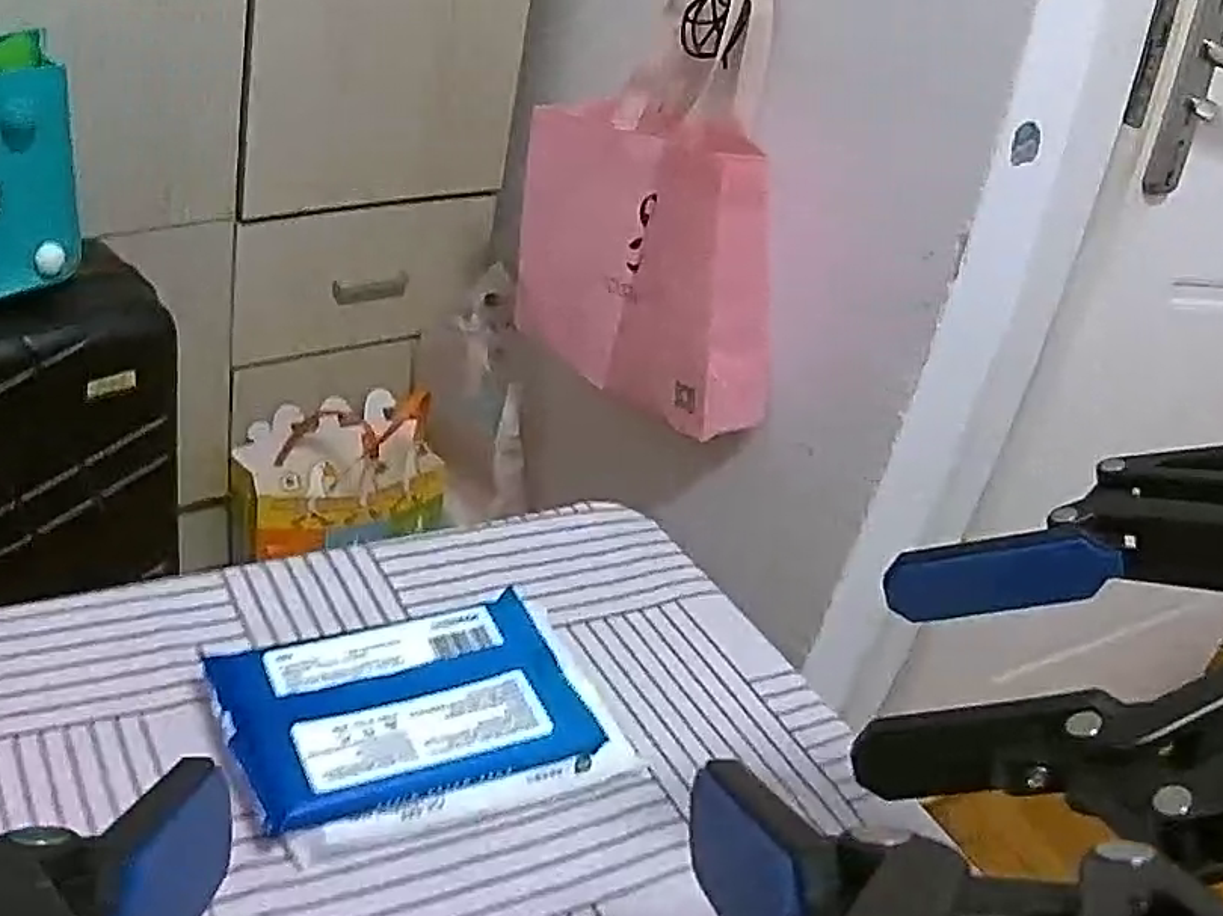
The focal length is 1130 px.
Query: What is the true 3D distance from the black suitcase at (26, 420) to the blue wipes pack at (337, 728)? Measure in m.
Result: Around 0.663 m.
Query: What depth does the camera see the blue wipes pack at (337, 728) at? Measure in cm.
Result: It's roughly 40.2 cm from the lens.
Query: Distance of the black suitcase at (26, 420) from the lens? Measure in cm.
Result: 95.3 cm from the camera.
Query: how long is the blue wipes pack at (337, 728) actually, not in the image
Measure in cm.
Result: It's 13.2 cm long.
